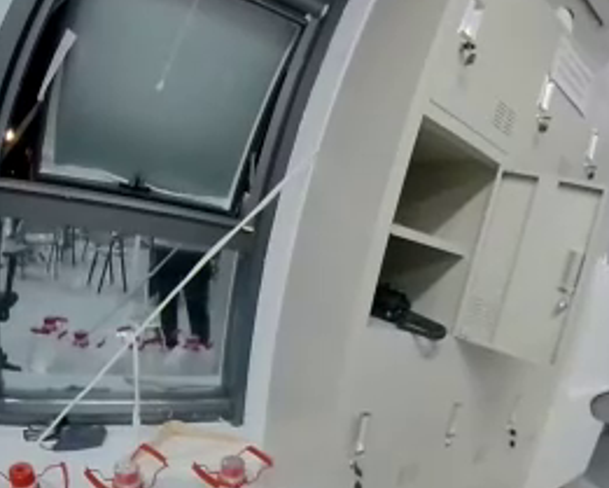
- the point at (400, 325) depth (from camera): 71.2 cm.
- estimated depth of the umbrella at (404, 311): 74.6 cm.
- lens-to-point at (243, 393) distance: 128.0 cm.
- more distant of the point at (572, 360) / the point at (423, 428): The point at (572, 360).
- the point at (509, 236) range from camera: 69.3 cm.
- the point at (423, 197) range from camera: 100.2 cm.
